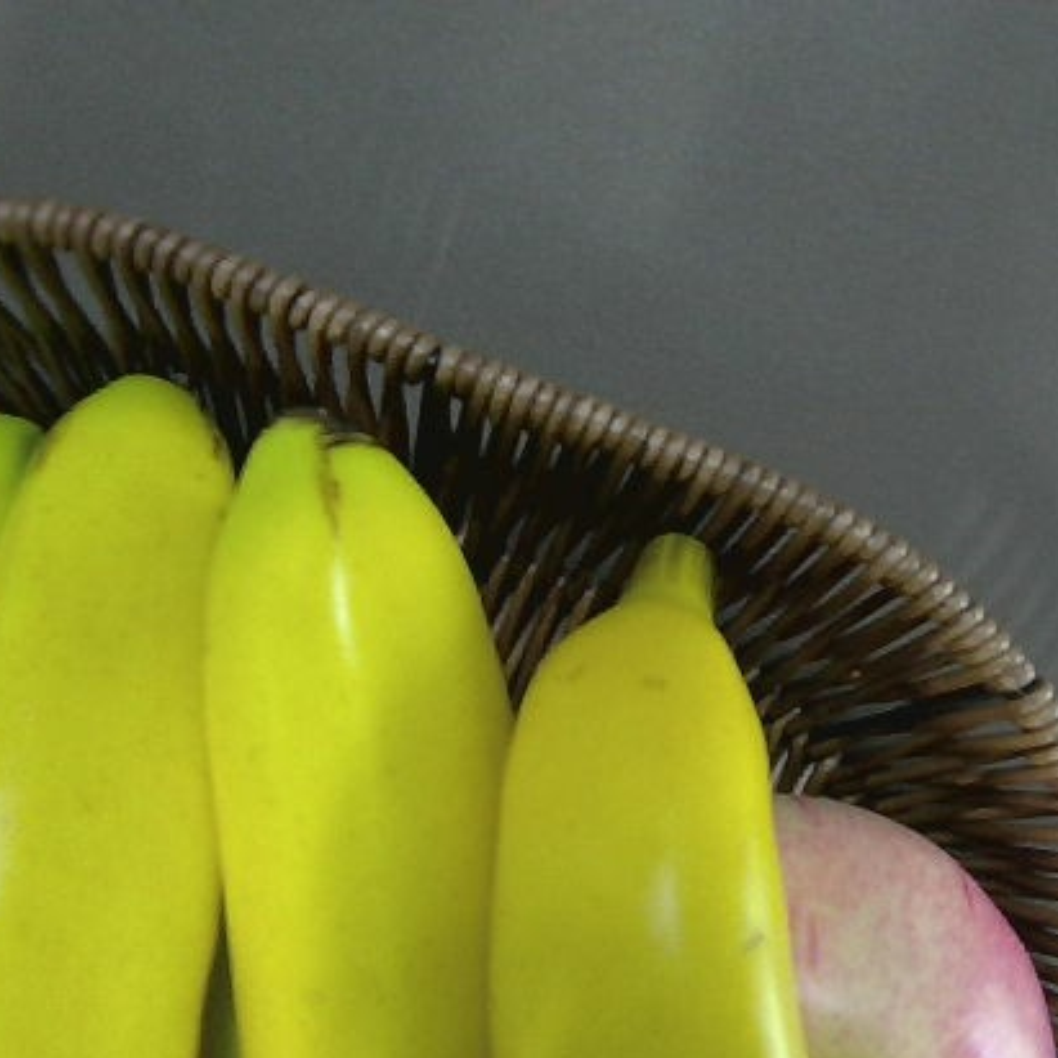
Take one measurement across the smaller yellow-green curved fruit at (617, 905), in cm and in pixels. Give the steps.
Physical span ≈ 3.4 cm
Endpoints: (494, 925), (781, 880)
Span in the image = sqrt((781 - 494)^2 + (925 - 880)^2) = 291 px
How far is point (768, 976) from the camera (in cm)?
13.0
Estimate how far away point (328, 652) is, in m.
0.148
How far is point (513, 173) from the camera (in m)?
0.217
